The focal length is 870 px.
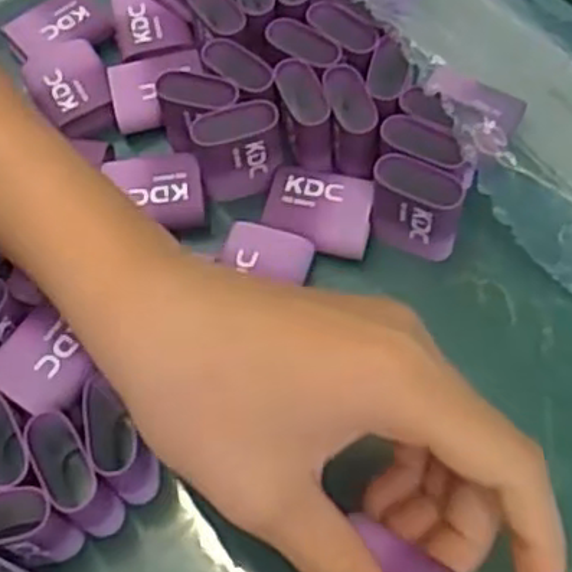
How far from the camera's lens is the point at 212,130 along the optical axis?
0.34 metres

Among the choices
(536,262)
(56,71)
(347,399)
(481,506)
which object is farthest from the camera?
(56,71)

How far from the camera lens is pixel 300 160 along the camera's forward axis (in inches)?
14.04

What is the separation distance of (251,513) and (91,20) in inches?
10.30

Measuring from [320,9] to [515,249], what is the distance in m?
0.13

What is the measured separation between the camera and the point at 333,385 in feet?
0.71

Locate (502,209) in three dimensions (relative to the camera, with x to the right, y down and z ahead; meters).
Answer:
(0.081, -0.029, 0.326)

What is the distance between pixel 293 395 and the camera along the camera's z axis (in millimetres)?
219

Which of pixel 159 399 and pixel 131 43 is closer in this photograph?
pixel 159 399

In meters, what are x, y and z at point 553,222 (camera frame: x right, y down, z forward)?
(0.100, -0.024, 0.322)

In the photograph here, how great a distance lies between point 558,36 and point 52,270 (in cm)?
24.4

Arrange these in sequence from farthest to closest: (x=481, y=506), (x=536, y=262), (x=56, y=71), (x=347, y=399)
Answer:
(x=56, y=71), (x=536, y=262), (x=481, y=506), (x=347, y=399)

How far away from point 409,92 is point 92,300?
0.17 meters

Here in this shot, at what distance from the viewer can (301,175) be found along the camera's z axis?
352mm

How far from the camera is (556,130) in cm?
37.2

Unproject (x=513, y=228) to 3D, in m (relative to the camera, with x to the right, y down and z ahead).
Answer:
(0.086, -0.022, 0.329)

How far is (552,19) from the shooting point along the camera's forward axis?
1.193 ft

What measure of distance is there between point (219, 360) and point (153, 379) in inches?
0.71

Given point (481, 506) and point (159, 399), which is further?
point (481, 506)

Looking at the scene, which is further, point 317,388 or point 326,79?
point 326,79

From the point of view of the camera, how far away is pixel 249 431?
0.22 metres

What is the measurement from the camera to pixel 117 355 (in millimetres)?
229

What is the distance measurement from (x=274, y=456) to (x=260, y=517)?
0.02 meters
